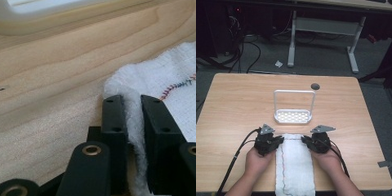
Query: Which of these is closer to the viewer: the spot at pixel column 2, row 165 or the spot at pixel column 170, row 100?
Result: spot at pixel column 2, row 165
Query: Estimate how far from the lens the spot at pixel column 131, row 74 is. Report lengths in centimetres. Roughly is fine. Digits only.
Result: 12
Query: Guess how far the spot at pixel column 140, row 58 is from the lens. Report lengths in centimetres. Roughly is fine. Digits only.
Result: 15
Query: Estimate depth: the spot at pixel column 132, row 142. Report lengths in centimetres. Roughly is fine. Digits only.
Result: 9
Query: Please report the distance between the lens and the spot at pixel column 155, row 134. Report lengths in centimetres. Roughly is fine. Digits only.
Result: 7
